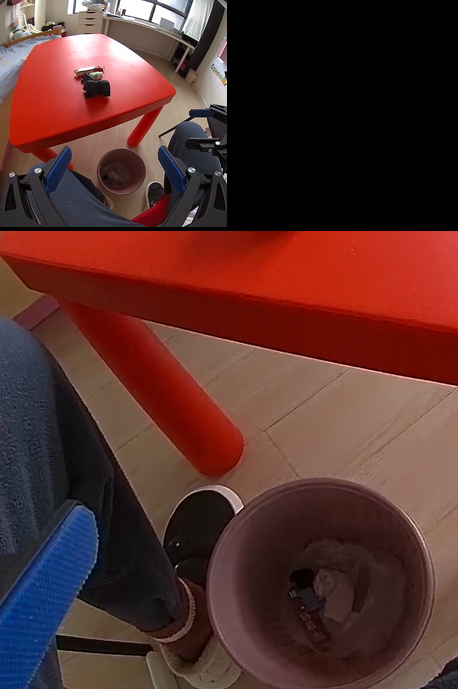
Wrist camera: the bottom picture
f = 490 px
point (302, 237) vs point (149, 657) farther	point (149, 657)
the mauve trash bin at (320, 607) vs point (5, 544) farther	the mauve trash bin at (320, 607)
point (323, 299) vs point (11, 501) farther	point (11, 501)
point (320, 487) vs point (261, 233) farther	point (320, 487)
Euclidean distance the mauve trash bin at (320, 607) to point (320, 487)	21.1 cm
